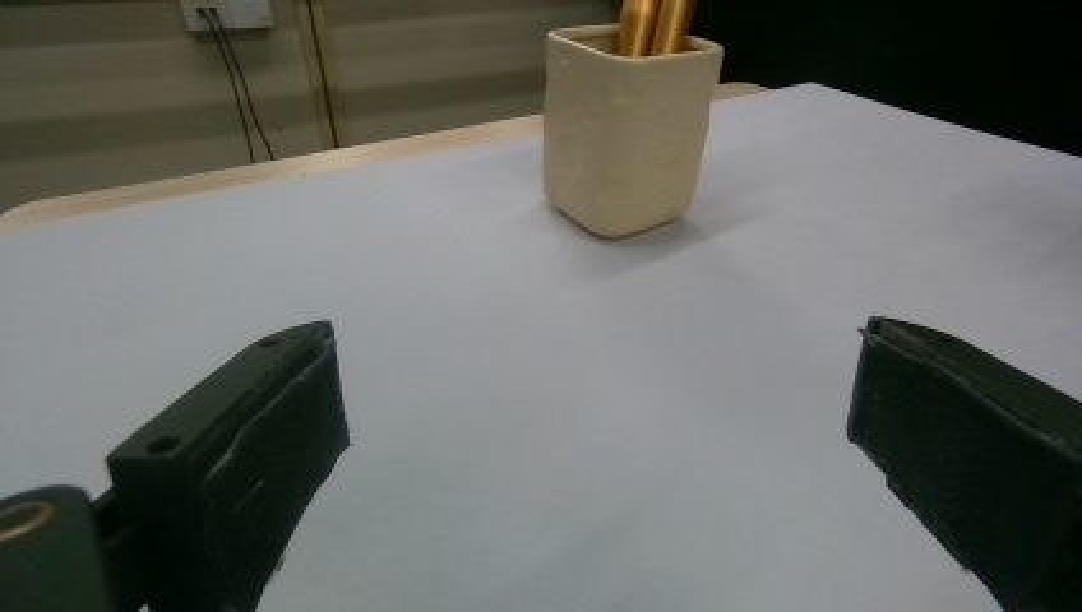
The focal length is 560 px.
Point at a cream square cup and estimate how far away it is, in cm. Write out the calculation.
Pixel: (626, 103)
Edges: (609, 236), (633, 59)
Size in the image = √((633 − 609)² + (236 − 59)²) = 179 px
True size ≈ 10.0 cm
Depth = focal length × true size / size in the image = 560 × 10.0 / 179 = 31.3 cm
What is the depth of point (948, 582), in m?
0.177
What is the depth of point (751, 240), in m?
0.352
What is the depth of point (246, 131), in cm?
129.5
